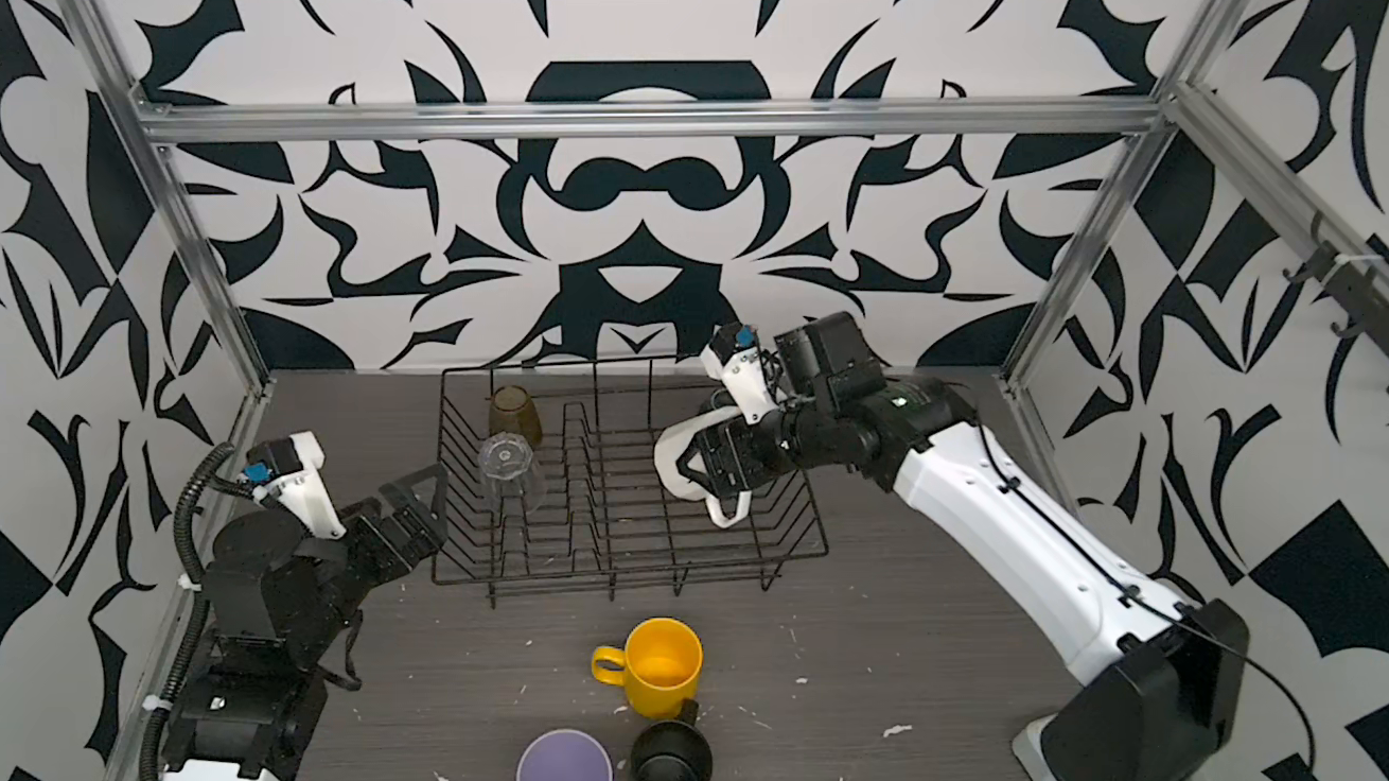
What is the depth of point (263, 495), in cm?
60.1
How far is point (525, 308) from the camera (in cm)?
119.9
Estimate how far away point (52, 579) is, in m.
0.835
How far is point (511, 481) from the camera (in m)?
0.992
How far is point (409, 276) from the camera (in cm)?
114.8
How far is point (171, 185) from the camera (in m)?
1.006
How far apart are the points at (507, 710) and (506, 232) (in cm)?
62.2
